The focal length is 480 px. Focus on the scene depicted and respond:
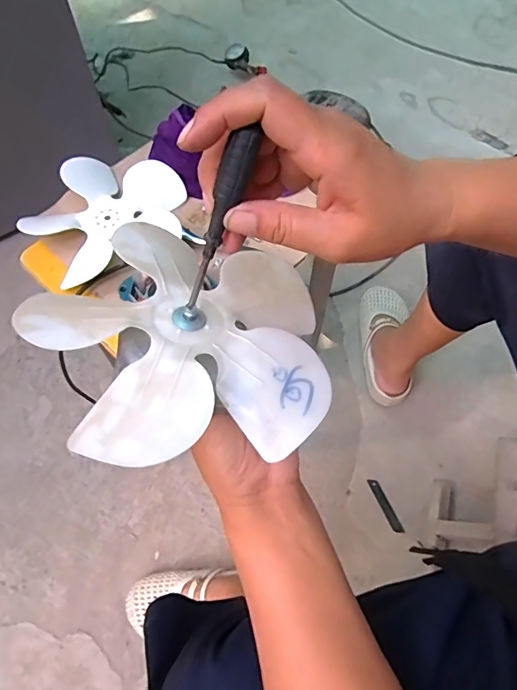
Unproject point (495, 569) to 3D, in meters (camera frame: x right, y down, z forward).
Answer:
(0.214, 0.202, 0.427)

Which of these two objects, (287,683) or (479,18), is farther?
(479,18)

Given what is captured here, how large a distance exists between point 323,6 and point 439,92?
1.614 feet

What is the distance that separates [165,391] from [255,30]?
4.978 ft

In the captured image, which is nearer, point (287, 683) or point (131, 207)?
point (287, 683)

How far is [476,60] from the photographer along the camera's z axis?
1.322m

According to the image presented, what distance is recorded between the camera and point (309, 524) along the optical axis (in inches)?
11.88

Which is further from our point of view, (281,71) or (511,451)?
(281,71)

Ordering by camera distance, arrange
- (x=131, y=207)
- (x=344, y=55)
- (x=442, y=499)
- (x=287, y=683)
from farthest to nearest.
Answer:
(x=344, y=55), (x=442, y=499), (x=131, y=207), (x=287, y=683)

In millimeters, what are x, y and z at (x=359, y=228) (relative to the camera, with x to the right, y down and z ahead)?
(51, -59, 241)

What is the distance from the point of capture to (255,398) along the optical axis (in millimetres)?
272

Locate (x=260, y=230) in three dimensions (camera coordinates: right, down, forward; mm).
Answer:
(1, -59, 244)

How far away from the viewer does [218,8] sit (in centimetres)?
148.0

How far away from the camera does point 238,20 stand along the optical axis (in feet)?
4.727

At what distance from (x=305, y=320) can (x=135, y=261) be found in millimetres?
121

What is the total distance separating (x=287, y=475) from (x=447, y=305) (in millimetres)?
468

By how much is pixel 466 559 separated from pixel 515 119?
1.193m

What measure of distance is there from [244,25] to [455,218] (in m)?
1.478

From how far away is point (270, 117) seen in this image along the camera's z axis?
209 millimetres

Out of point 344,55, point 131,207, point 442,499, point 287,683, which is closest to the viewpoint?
point 287,683

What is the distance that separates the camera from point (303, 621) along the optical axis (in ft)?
0.905

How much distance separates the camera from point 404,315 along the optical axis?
92.6cm

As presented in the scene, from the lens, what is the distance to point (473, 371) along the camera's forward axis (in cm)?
94.3
